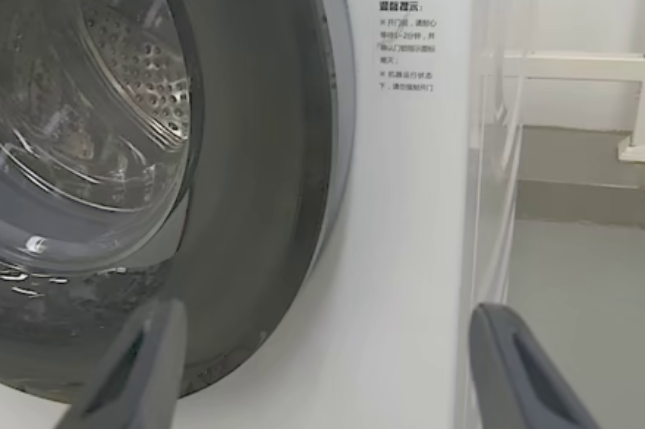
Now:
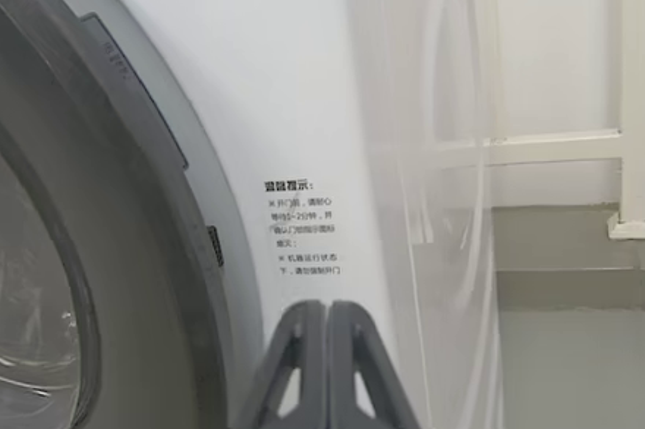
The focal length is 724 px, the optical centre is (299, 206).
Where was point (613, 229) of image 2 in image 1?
[623, 151]
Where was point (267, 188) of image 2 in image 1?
[381, 7]
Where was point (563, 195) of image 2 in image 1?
[577, 118]
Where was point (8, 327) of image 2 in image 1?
[85, 146]
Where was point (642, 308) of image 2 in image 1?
[641, 227]
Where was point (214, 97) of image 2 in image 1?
out of view
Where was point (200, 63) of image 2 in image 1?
out of view
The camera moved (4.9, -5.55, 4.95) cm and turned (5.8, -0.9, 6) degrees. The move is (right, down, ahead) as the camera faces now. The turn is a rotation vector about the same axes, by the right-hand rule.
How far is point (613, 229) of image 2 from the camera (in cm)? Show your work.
Match in image 1: (623, 151)
Lens distortion: small
Without the rotation = (623, 151) rotated by (-5.8, 0.9, -6) degrees = (631, 190)
Shift in y = 190 - 229 = -39 px
Pixels from centre = 190 - 206 = -16 px
Depth = (focal length × move down - pixels from centre × move ahead) / shift = (724 × (-5.55) - (-16) × 4.95) / (-39) = (-4018.2 - (-79.2)) / (-39) = -3939 / (-39) = 101.0 cm
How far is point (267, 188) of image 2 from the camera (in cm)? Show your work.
Match in image 1: (381, 7)
Lens distortion: small
Without the rotation = (381, 7) rotated by (-5.8, 0.9, -6) degrees = (373, 76)
Shift in y = 76 - 188 = -112 px
Pixels from centre = 76 - 206 = -130 px
Depth = (focal length × move down - pixels from centre × move ahead) / shift = (724 × (-5.55) - (-130) × 4.95) / (-112) = (-4018.2 - (-643.5)) / (-112) = -3374.7 / (-112) = 30.1 cm
